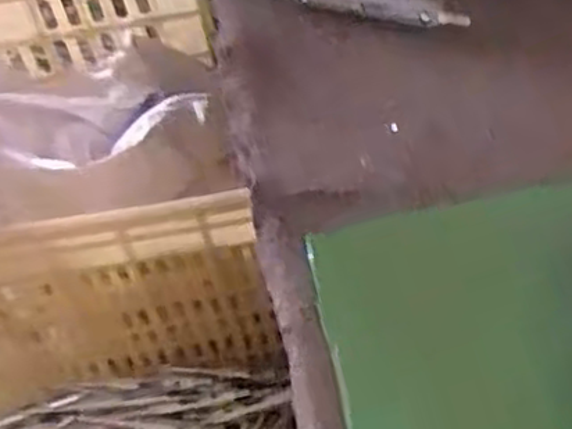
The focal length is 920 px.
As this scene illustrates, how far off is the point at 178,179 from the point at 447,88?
1.754 feet

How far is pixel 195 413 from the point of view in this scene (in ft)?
3.249

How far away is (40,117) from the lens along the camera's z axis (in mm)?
1056

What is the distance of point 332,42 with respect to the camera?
0.520m

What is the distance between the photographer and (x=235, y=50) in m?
0.527

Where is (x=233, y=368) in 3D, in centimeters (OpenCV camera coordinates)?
(-5.0, 16.6, 103.0)

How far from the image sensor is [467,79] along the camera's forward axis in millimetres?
492

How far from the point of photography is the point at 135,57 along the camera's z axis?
1159 millimetres

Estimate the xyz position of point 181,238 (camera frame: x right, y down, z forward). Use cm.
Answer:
(-9.0, 2.1, 87.4)

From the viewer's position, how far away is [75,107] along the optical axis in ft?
3.469

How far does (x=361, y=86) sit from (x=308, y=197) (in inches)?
2.89

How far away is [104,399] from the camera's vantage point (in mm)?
1011

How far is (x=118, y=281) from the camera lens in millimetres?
947

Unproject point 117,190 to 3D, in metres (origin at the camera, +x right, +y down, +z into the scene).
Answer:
(-0.168, -0.026, 1.009)
